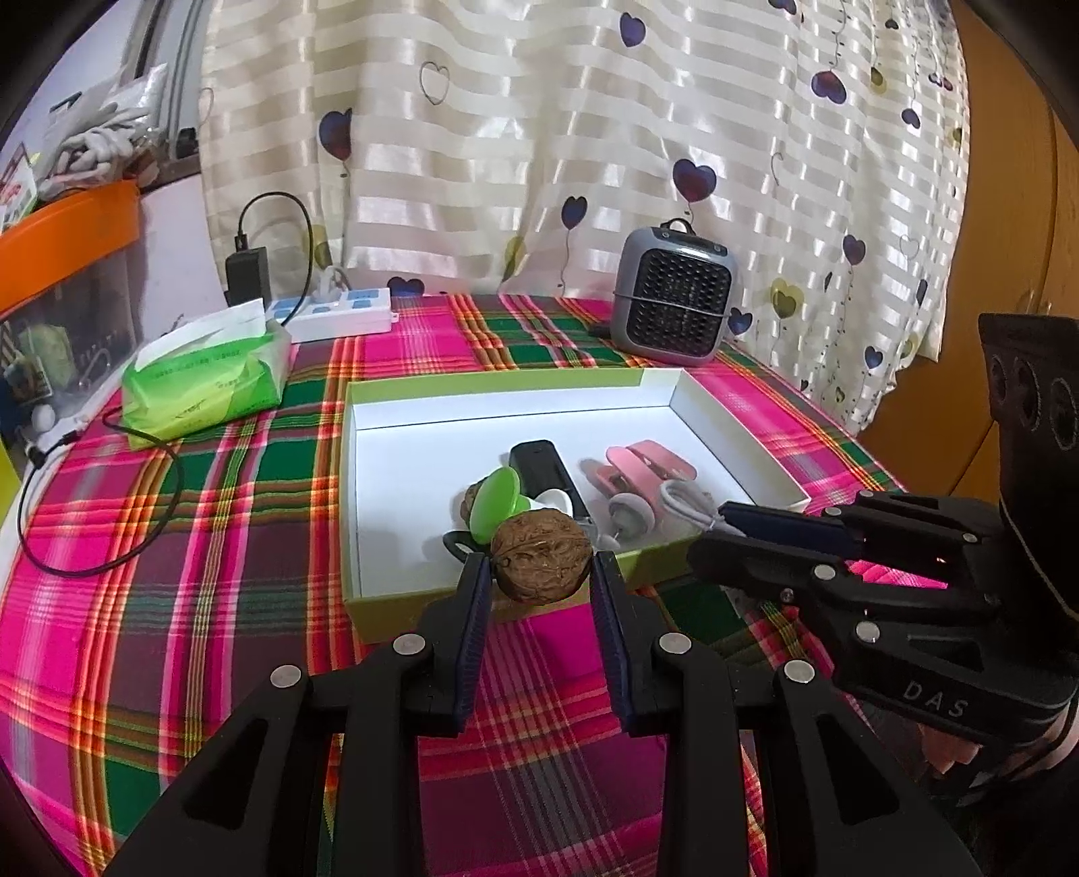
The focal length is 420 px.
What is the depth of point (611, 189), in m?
0.438
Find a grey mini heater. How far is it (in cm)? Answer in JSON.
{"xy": [676, 278], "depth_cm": 35.0}
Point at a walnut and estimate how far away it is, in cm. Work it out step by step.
Position in the image: (541, 555)
Edges: (494, 568), (590, 544)
Size in pixels = √((590 − 494)² + (568 − 544)²) = 99 px
Real size ≈ 2.9 cm
Distance from the camera = focal length × real size / size in pixels = 420 × 2.9 / 99 = 12.3 cm
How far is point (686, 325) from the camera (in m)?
0.372
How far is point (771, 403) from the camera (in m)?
0.382
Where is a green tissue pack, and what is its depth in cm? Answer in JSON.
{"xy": [226, 370], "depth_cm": 22.4}
